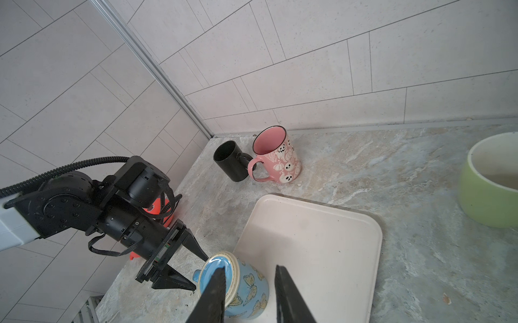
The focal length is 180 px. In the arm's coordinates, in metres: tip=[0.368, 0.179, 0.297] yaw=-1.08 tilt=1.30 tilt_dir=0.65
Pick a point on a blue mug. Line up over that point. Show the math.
Blue mug: at (247, 294)
Spot straight below the gripper: below the picture
Error right in the picture ≈ -0.119 m
Error up in the picture ≈ 0.047 m
Picture right, in the arm's axes = (cos(yaw), sin(yaw)) = (cos(-1.08), sin(-1.08)) = (0.471, -0.882)
Picture up, in the arm's axes = (-sin(yaw), cos(yaw)) = (0.882, 0.471)
Move = error right · picture right + error up · picture up = -0.119 · (0.471, -0.882) + 0.047 · (0.882, 0.471) = (-0.015, 0.127) m
New position = tip + move = (0.368, 0.179) + (-0.015, 0.127) = (0.353, 0.306) m
Distance to move = √((-0.015)² + 0.127²) = 0.128 m
Lined up before the move (within 0.02 m)? 0.128 ≥ 0.02, so no
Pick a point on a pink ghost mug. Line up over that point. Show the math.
Pink ghost mug: at (278, 156)
Spot straight below the gripper: below the picture
Error right in the picture ≈ -0.029 m
Error up in the picture ≈ 0.284 m
Picture right, in the arm's axes = (cos(yaw), sin(yaw)) = (cos(-1.08), sin(-1.08)) = (0.471, -0.882)
Picture up, in the arm's axes = (-sin(yaw), cos(yaw)) = (0.882, 0.471)
Move = error right · picture right + error up · picture up = -0.029 · (0.471, -0.882) + 0.284 · (0.882, 0.471) = (0.237, 0.159) m
New position = tip + move = (0.368, 0.179) + (0.237, 0.159) = (0.605, 0.338) m
Distance to move = √(0.237² + 0.159²) = 0.285 m
Lined up before the move (within 0.02 m)? 0.285 ≥ 0.02, so no
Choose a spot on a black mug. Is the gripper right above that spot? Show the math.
Black mug: at (231, 158)
Spot straight below the gripper: below the picture
Error right in the picture ≈ -0.170 m
Error up in the picture ≈ 0.362 m
Picture right, in the arm's axes = (cos(yaw), sin(yaw)) = (cos(-1.08), sin(-1.08)) = (0.471, -0.882)
Picture up, in the arm's axes = (-sin(yaw), cos(yaw)) = (0.882, 0.471)
Move = error right · picture right + error up · picture up = -0.170 · (0.471, -0.882) + 0.362 · (0.882, 0.471) = (0.239, 0.320) m
New position = tip + move = (0.368, 0.179) + (0.239, 0.320) = (0.607, 0.499) m
Distance to move = √(0.239² + 0.320²) = 0.399 m
Lined up (within 0.02 m)? 0.399 ≥ 0.02, so no
